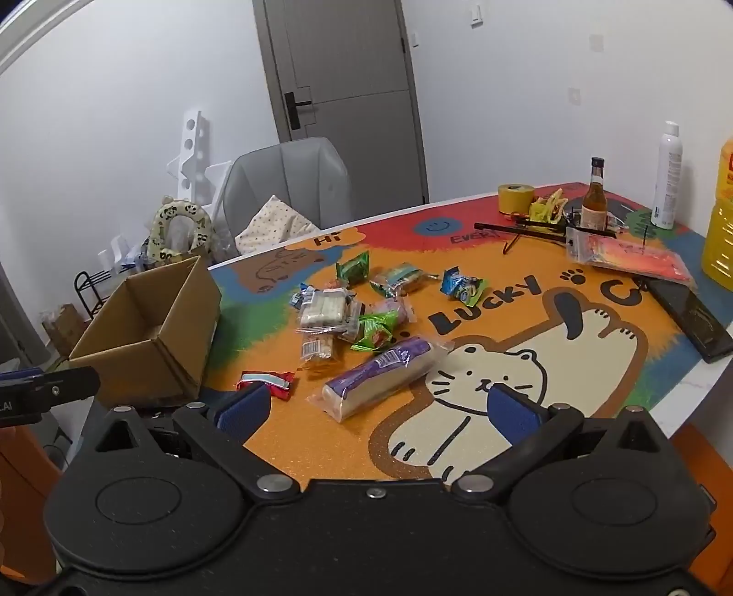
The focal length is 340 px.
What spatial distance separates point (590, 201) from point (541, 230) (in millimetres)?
114

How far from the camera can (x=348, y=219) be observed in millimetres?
1163

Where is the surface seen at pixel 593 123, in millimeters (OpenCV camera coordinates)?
(623, -514, 736)

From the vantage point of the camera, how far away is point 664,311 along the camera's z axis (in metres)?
0.344

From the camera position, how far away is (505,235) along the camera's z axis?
596 mm

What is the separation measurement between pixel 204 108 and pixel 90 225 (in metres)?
1.093

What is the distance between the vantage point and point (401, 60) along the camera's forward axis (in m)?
1.751

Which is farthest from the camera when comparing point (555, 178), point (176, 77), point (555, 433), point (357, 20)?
point (357, 20)

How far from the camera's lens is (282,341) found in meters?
0.425

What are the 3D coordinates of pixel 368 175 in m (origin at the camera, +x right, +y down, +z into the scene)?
(-0.052, -0.810, 2.090)

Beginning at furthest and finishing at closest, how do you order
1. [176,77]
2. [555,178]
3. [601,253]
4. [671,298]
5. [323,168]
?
1. [176,77]
2. [323,168]
3. [555,178]
4. [601,253]
5. [671,298]

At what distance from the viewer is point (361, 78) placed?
1763 mm

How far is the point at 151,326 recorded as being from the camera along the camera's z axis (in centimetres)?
49.0

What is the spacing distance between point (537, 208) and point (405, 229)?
0.876 ft

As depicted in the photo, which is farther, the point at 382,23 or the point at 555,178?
the point at 382,23

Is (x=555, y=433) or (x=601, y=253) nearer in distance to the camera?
(x=555, y=433)

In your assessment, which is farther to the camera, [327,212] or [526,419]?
[327,212]

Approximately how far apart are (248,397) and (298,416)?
223 mm

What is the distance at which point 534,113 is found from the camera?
0.971 meters

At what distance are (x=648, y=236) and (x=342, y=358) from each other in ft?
2.099

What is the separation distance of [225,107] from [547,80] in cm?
169.7

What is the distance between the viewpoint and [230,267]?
2.172 feet

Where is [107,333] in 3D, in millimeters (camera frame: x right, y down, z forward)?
(-382, 43, 376)
